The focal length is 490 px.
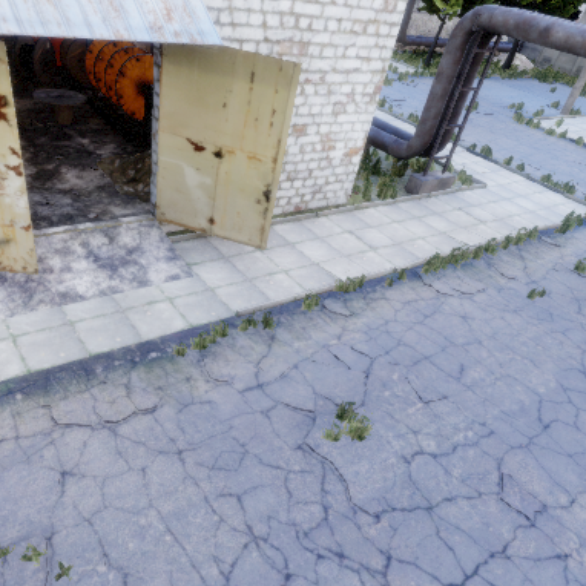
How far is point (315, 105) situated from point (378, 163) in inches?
221

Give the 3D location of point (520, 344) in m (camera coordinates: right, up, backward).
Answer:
(4.92, -1.20, -11.17)

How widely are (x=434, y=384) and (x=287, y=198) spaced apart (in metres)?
6.97

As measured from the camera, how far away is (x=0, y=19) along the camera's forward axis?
6756 millimetres

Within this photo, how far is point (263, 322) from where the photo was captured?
385 inches

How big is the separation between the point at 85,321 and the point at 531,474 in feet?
26.7

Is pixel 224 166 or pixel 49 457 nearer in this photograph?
pixel 49 457

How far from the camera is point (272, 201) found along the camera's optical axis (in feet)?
35.6

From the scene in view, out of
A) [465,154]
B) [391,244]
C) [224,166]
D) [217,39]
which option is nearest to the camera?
[217,39]

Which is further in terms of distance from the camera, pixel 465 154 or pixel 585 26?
pixel 465 154

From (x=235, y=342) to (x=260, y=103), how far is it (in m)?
4.63

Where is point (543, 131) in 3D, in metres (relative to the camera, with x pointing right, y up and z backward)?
(13.47, 8.57, -29.25)

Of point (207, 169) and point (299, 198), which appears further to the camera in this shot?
point (299, 198)

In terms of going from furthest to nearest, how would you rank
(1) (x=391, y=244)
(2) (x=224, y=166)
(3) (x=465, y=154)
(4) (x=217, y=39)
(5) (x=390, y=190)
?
(3) (x=465, y=154) > (5) (x=390, y=190) > (1) (x=391, y=244) > (2) (x=224, y=166) > (4) (x=217, y=39)

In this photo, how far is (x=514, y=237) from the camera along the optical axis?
15895 mm

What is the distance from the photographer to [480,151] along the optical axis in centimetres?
2283

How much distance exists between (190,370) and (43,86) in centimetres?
1514

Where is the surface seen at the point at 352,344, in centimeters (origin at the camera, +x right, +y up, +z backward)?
(114, -108, -991)

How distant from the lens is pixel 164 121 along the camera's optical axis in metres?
10.4

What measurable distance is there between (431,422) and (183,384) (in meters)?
4.33

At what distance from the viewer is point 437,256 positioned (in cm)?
1292

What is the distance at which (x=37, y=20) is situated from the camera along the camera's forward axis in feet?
23.1

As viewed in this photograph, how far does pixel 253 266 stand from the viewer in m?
11.6
